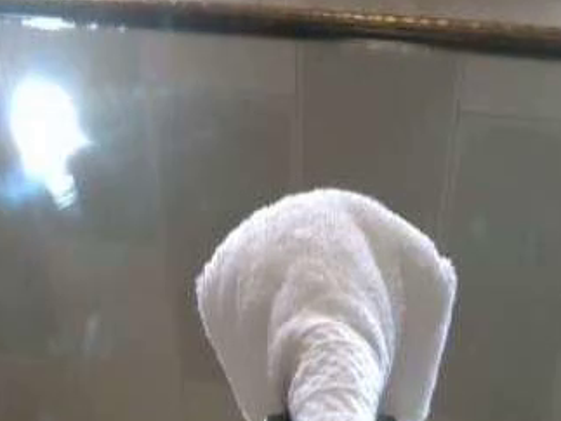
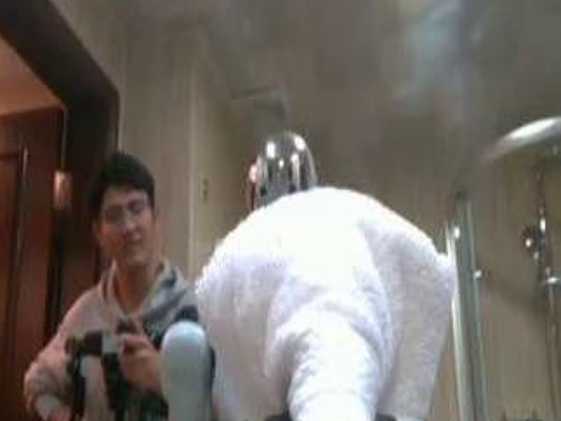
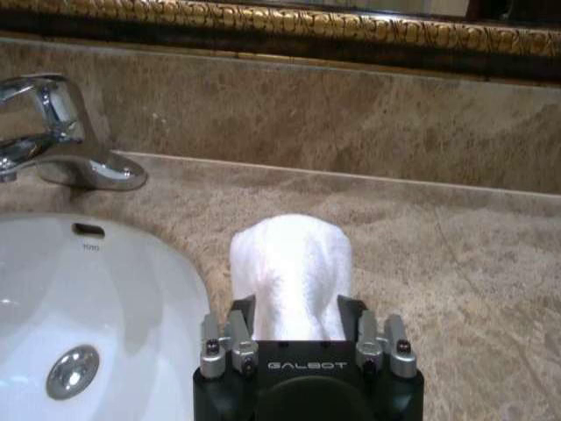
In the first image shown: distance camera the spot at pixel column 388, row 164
92 cm
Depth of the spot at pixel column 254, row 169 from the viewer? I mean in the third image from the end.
97 cm
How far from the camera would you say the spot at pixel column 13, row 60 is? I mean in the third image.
33 cm
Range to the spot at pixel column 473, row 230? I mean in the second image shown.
232 cm
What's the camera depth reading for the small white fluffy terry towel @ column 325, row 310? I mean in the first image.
20 cm
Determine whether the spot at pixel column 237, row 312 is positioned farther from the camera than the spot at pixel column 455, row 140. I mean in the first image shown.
no
